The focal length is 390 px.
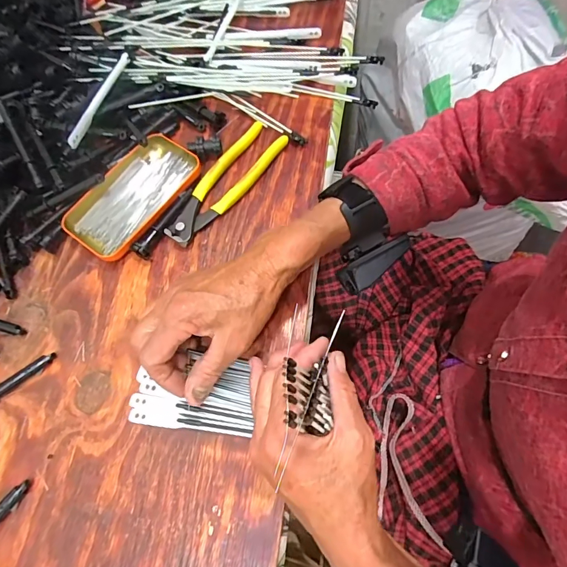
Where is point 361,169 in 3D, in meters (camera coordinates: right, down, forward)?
(0.066, -0.095, 0.328)

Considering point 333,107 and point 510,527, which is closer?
point 510,527

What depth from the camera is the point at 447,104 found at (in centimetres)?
56.1

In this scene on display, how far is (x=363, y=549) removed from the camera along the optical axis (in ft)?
0.809

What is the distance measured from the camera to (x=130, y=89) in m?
0.456

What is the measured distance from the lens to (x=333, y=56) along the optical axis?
474mm

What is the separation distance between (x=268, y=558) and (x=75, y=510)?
6.26 inches

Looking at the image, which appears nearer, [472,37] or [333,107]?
[333,107]

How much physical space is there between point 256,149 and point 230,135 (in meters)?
0.034

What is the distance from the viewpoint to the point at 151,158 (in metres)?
0.436

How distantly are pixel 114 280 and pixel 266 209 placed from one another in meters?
0.168

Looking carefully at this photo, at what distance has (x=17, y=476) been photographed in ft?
1.066

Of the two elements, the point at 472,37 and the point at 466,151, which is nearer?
the point at 466,151

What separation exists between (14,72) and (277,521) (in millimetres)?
508

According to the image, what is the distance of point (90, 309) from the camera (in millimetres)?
380

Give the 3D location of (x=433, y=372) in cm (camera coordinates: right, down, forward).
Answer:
(18.0, 10.7, 47.0)

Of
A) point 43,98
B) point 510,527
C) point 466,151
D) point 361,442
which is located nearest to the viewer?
point 361,442

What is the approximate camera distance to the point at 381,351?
510 mm

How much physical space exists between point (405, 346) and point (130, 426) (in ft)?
1.063

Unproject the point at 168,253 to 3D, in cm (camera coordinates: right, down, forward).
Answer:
(-11.6, -3.0, 39.7)

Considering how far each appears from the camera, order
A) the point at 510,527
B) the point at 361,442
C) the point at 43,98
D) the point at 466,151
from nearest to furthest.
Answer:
the point at 361,442
the point at 466,151
the point at 510,527
the point at 43,98

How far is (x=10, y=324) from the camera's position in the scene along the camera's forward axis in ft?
1.210

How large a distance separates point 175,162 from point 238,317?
0.224m
